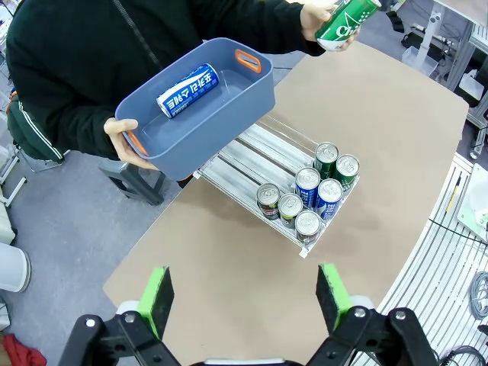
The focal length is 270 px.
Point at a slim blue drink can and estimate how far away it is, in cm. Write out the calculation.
Pixel: (331, 191)
Edges: (317, 198), (339, 200)
Apparent span = sqrt((339 - 317)^2 + (200 - 198)^2) = 22 px
True span: about 4.5 cm
Depth = focal length * true span / apparent span = 270 * 4.5 / 22 = 55.2 cm
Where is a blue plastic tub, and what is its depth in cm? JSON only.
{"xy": [180, 142], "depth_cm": 41.5}
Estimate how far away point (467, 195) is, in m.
0.706
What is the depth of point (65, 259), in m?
1.702
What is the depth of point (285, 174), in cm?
71.4
